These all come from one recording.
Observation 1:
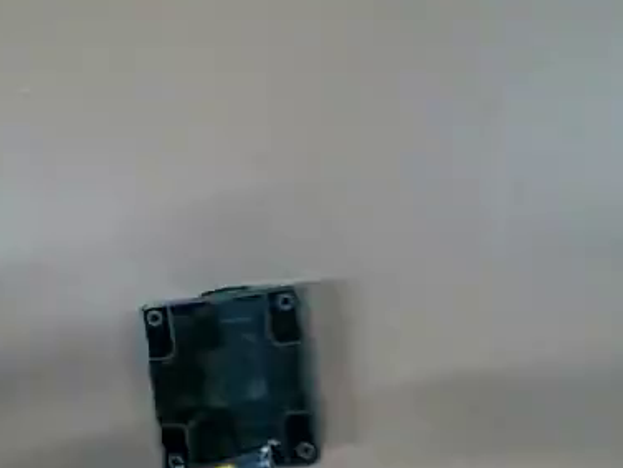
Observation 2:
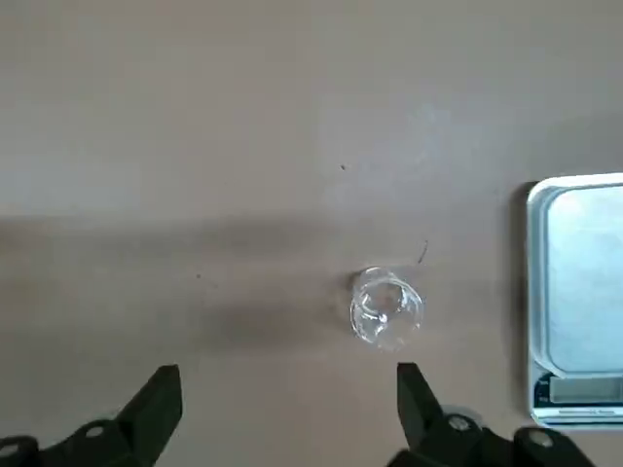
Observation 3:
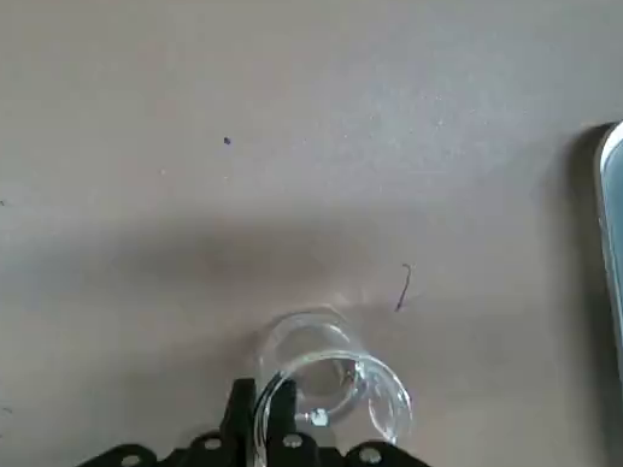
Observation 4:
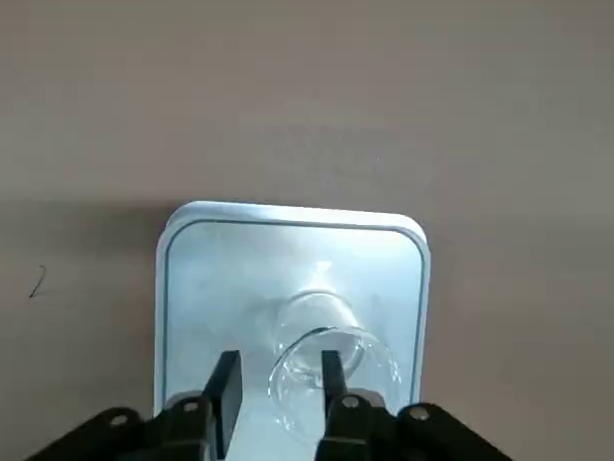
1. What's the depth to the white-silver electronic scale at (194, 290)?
approximately 7.8 in
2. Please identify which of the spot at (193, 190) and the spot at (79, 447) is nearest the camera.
the spot at (79, 447)
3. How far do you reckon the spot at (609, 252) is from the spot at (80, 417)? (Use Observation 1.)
approximately 10.3 in
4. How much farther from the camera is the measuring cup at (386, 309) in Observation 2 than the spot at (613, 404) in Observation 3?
4.6 in
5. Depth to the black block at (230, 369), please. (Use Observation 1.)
approximately 10.6 in
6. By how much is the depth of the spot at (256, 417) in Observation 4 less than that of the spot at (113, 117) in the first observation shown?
3.8 in
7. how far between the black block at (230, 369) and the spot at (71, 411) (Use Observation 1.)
approximately 4.0 in
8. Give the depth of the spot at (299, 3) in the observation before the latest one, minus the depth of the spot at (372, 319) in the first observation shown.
-4.2 in
